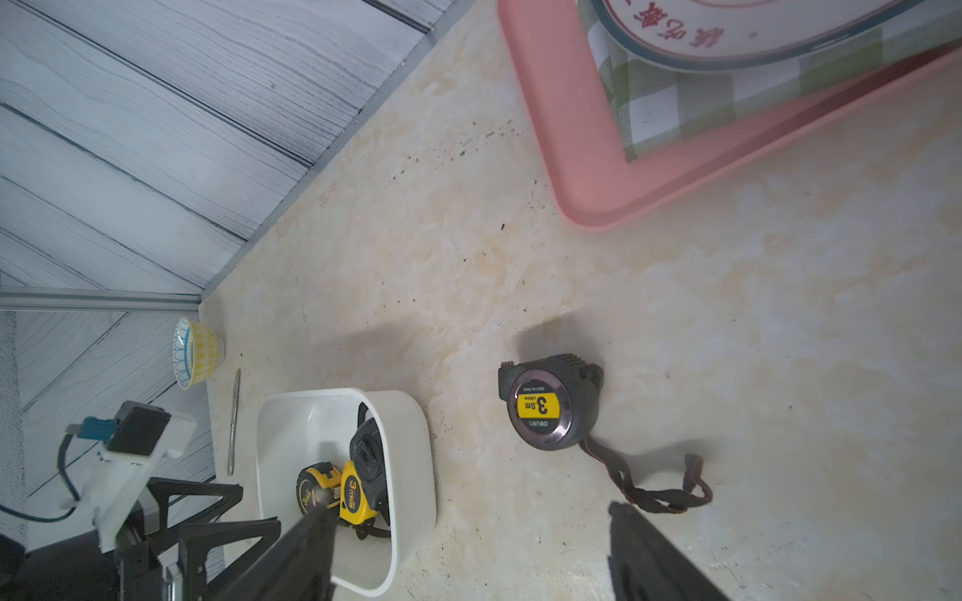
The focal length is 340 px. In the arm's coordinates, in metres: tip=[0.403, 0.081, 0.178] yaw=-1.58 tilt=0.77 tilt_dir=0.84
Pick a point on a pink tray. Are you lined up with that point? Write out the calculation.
Pink tray: at (606, 191)
Spot straight below the gripper: (622, 404)
Error right in the picture ≈ -0.009 m
Error up in the picture ≈ 0.136 m
Picture right, in the arm's axes = (cos(yaw), sin(yaw)) = (cos(-1.58), sin(-1.58)) = (-0.009, -1.000)
Picture up, in the arm's axes = (-sin(yaw), cos(yaw)) = (1.000, -0.009)
Move = error right × picture right + error up × picture up = -0.009 × (-0.009, -1.000) + 0.136 × (1.000, -0.009) = (0.136, 0.008) m
Goal = tip + move = (0.403, 0.081) + (0.136, 0.008) = (0.539, 0.089) m
Distance to move = √(0.136² + 0.008²) = 0.136 m
Lined up (within 0.02 m)? 0.136 ≥ 0.02, so no
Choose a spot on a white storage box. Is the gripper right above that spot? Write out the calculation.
White storage box: at (305, 422)
Spot straight below the gripper: (622, 404)
Error right in the picture ≈ -0.379 m
Error up in the picture ≈ -0.070 m
Picture right, in the arm's axes = (cos(yaw), sin(yaw)) = (cos(-1.58), sin(-1.58)) = (-0.009, -1.000)
Picture up, in the arm's axes = (-sin(yaw), cos(yaw)) = (1.000, -0.009)
Move = error right × picture right + error up × picture up = -0.379 × (-0.009, -1.000) + (-0.070) × (1.000, -0.009) = (-0.067, 0.380) m
Goal = tip + move = (0.403, 0.081) + (-0.067, 0.380) = (0.336, 0.461) m
Distance to move = √((-0.067)² + 0.380²) = 0.386 m
Lined up (within 0.02 m)? 0.386 ≥ 0.02, so no
